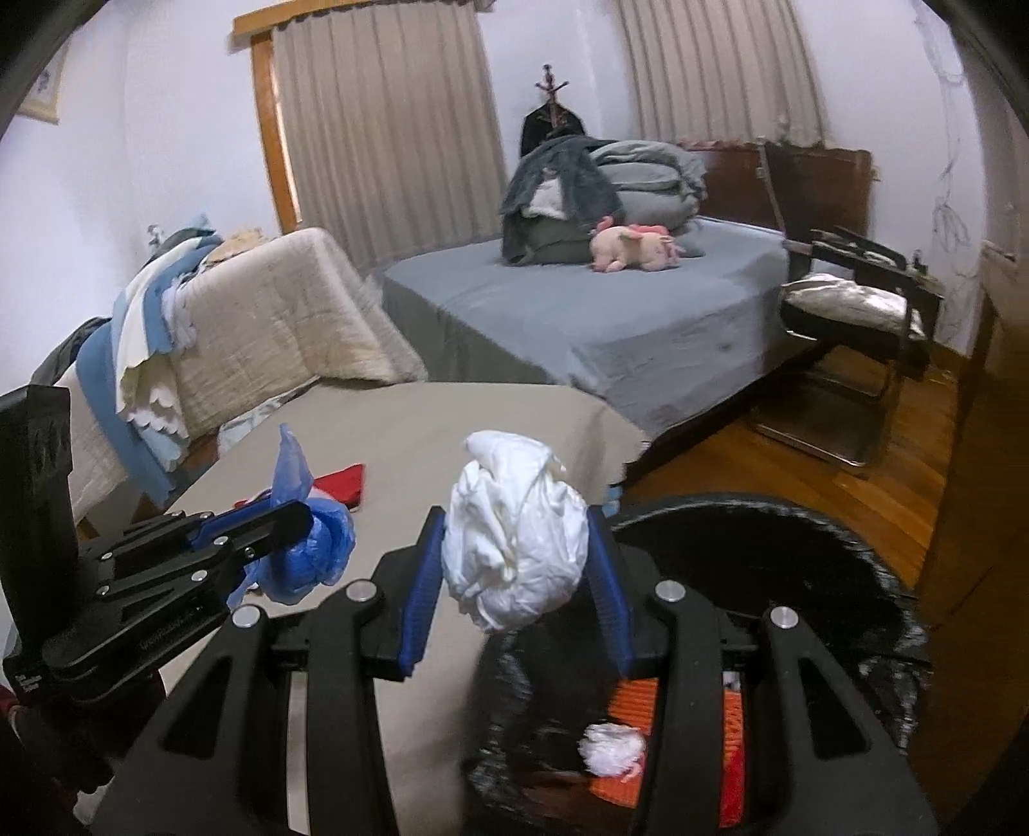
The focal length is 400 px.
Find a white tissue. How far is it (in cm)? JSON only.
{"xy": [516, 541], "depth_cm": 8.7}
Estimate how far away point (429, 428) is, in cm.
51.1
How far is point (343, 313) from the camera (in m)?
0.595
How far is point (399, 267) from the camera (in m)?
1.955
